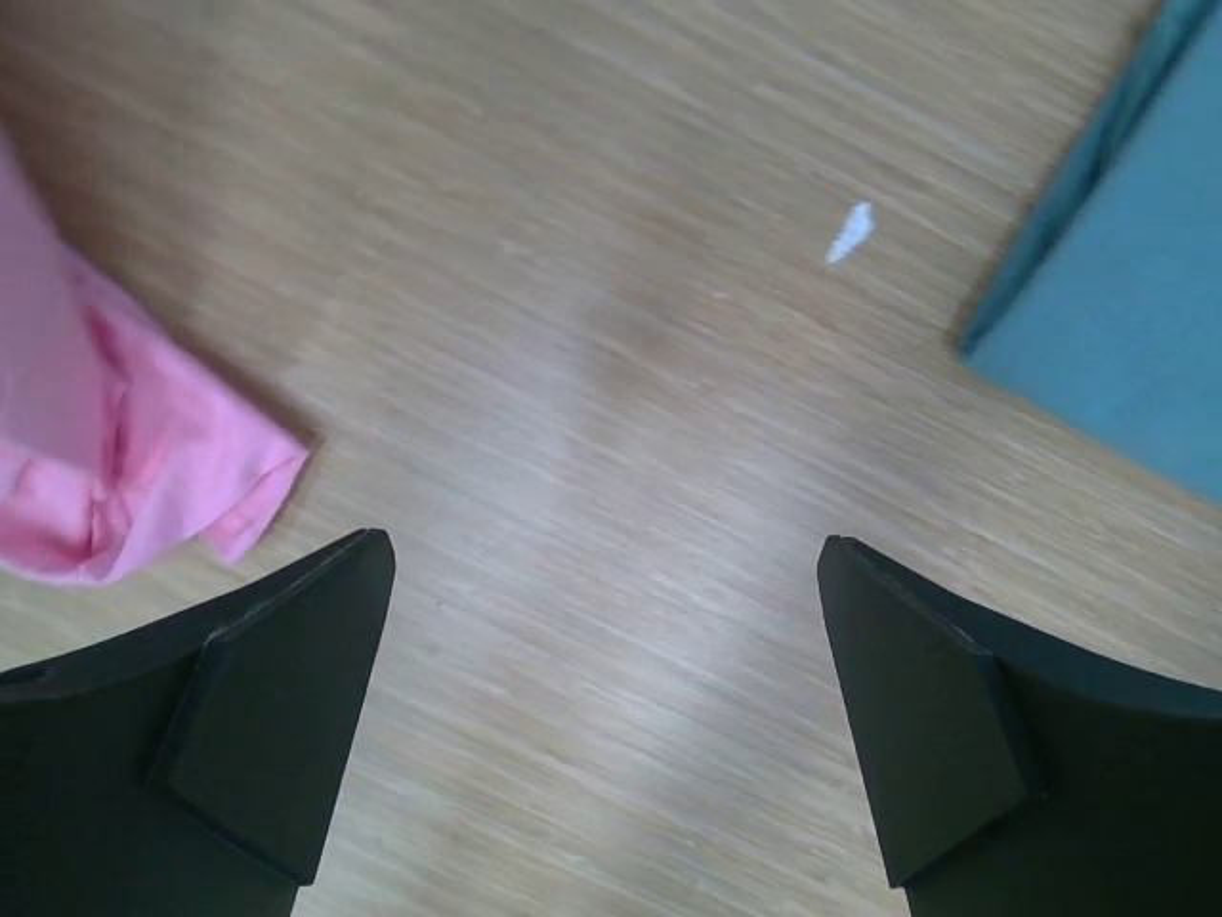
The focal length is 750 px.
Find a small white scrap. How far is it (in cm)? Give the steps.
Pixel: (860, 224)
Opposite edges: (839, 261), (871, 204)
Size in pixels = sqrt((871 - 839)^2 + (261 - 204)^2) = 65 px
Real size: about 2.7 cm
Depth = focal length * real size / size in pixels = 750 * 2.7 / 65 = 31.2 cm
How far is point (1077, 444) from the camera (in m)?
0.34
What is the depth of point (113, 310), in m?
0.33
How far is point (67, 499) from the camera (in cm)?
34.6
